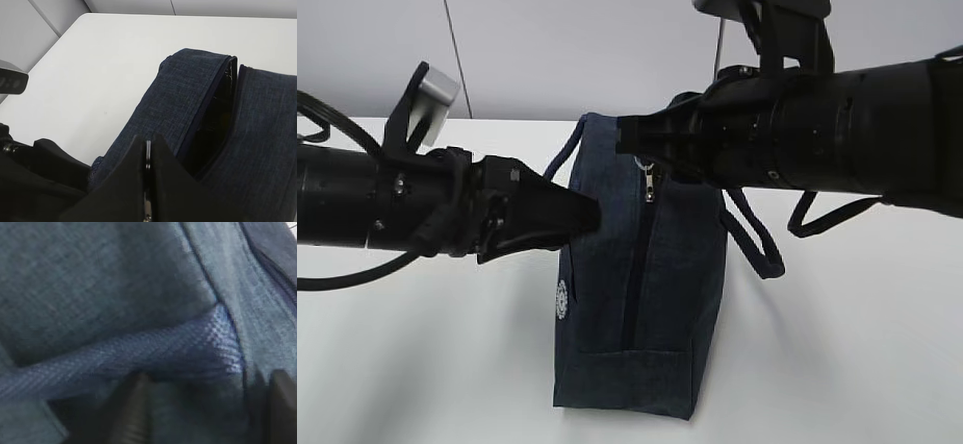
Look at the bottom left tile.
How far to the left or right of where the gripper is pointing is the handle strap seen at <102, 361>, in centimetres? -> 2.9 centimetres to the left
